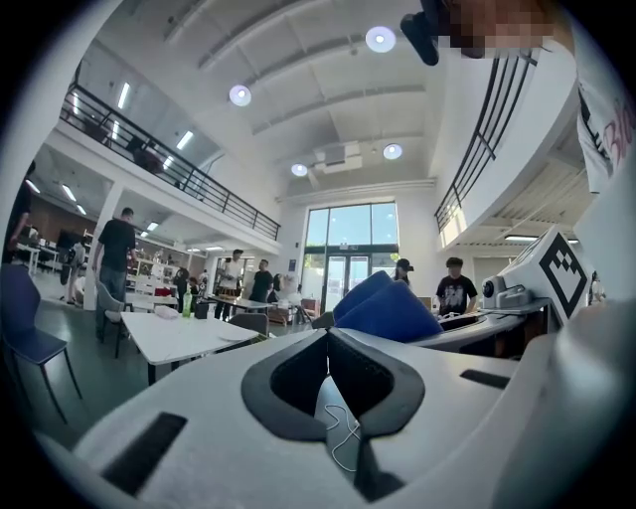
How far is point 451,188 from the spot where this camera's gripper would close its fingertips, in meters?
4.461

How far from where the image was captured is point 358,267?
16.591 ft

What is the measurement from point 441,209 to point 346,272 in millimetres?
3723

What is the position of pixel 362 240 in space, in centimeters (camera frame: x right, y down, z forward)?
(136.0, -49.2, 520.8)

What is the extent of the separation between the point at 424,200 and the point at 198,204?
6.655m

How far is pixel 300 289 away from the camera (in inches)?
210.76

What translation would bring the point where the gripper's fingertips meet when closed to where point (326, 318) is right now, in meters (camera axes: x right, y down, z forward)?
(0.028, 0.783, 1.749)

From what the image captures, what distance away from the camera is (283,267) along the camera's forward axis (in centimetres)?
580.1

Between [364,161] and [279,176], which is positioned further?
[279,176]

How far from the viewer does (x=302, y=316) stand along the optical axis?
4424 mm

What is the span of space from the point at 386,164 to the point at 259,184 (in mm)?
4911

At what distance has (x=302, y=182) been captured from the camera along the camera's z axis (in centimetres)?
635.7

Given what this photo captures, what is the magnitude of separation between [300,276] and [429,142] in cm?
619.1

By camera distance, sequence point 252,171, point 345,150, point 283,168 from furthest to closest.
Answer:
point 283,168 → point 252,171 → point 345,150

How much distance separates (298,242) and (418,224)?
4.361m

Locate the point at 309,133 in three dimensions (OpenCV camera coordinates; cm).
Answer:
(-48.2, -411.9, 434.5)

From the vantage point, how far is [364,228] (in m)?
5.287

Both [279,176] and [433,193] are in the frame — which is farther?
[279,176]

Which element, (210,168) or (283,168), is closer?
(210,168)

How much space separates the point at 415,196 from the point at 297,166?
4.143m

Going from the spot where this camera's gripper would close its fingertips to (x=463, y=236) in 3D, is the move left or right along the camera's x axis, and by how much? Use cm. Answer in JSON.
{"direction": "right", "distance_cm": 311.2}

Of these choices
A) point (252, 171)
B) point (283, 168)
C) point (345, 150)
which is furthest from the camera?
point (283, 168)

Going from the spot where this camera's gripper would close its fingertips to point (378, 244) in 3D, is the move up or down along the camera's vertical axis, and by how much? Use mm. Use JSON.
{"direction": "up", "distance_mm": 393}

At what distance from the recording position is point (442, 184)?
3557mm

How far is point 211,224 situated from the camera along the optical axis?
3375 mm

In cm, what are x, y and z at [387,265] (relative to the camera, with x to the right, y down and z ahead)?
(206.7, 39.0, 469.8)

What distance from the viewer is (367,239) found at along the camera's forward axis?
16.883ft
